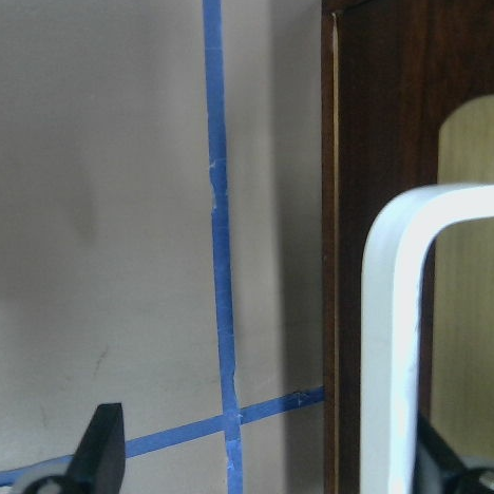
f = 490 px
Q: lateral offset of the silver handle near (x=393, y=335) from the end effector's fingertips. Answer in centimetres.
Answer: Right by 3.6 centimetres
